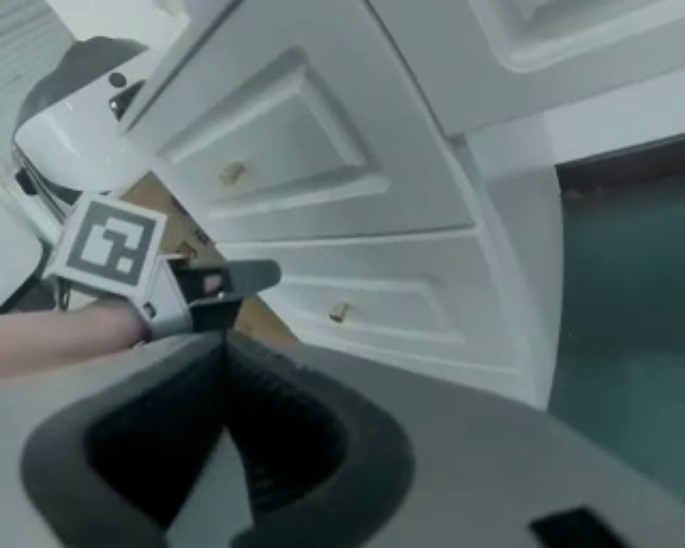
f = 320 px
Give me the depth of point (326, 230).
=> 32.7 centimeters
Point (450, 296) and point (133, 163): which is further from the camera?
=> point (133, 163)
Need depth of point (215, 170) from the camera.
=> 32.4 centimeters
Depth check: is point (442, 18) in front of point (514, 309) from the camera's point of view? Return a boolean.
=> true
